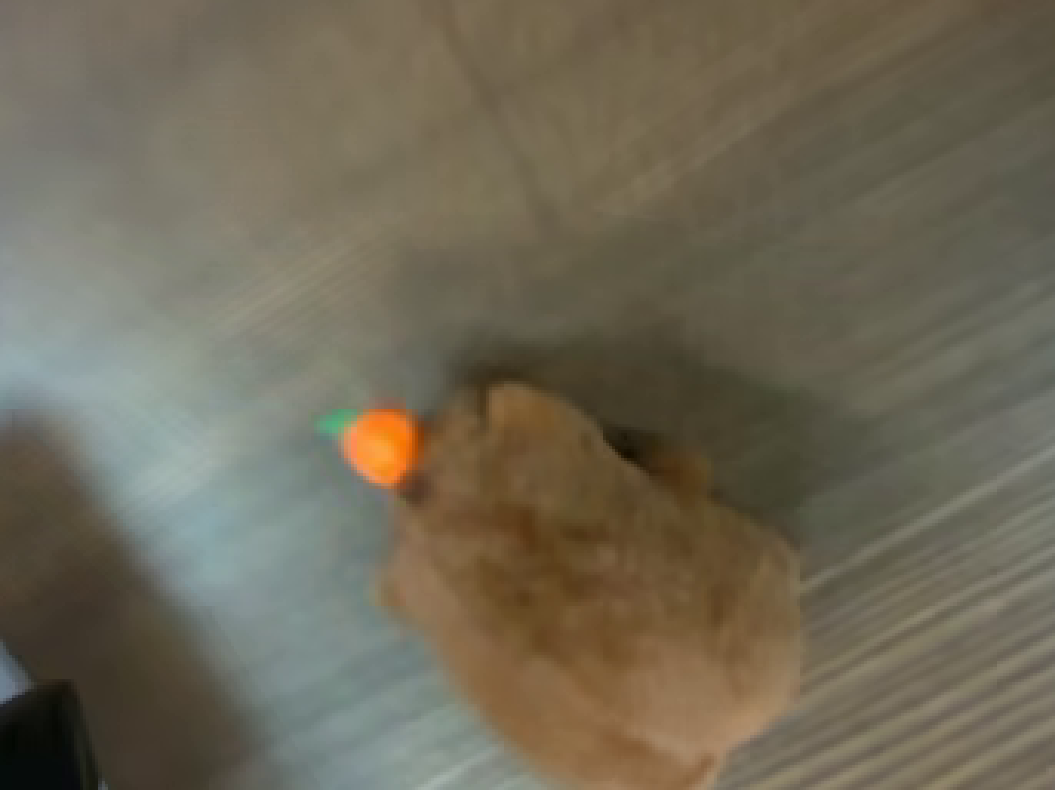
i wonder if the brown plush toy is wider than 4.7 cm Yes.
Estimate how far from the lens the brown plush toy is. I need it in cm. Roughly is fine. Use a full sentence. In camera coordinates, the brown plush toy has a depth of 22 cm.
